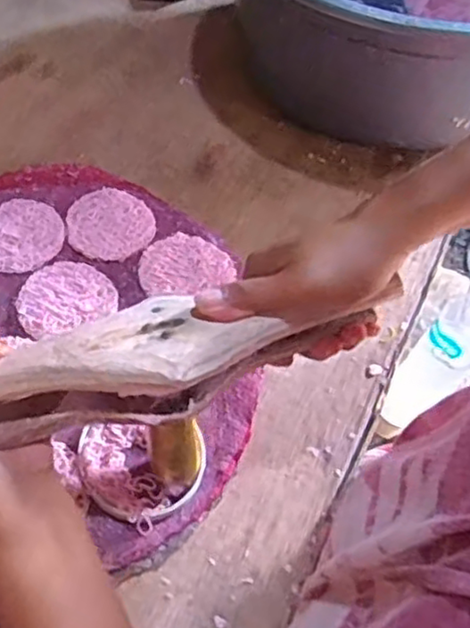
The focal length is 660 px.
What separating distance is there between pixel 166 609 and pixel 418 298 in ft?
1.099

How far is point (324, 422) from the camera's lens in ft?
1.727

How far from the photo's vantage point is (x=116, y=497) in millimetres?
460

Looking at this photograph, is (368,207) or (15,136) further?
(15,136)

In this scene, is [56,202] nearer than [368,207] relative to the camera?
No

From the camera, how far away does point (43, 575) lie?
0.353 meters

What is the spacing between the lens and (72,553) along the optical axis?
369 mm

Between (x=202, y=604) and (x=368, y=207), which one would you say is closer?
(x=368, y=207)

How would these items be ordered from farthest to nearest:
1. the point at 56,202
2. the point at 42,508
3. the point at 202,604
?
1. the point at 56,202
2. the point at 202,604
3. the point at 42,508

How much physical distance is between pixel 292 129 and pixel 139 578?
48.4 centimetres

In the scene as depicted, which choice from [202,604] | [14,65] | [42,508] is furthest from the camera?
[14,65]

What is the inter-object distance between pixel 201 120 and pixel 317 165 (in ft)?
0.443

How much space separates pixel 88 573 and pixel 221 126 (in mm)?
486

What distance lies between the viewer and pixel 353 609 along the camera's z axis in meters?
0.370

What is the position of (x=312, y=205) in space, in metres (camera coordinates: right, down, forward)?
(0.073, -0.111, 0.664)

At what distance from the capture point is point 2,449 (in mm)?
373

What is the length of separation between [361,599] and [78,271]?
1.062ft

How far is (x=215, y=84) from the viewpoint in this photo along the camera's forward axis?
2.474 ft

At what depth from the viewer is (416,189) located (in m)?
0.399

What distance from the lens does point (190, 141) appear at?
26.87 inches

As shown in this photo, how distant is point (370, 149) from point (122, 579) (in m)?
0.477

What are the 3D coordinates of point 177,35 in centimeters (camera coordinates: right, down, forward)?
(-7.3, -35.4, 79.1)

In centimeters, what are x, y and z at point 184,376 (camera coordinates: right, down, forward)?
(-3.0, 3.2, 36.9)
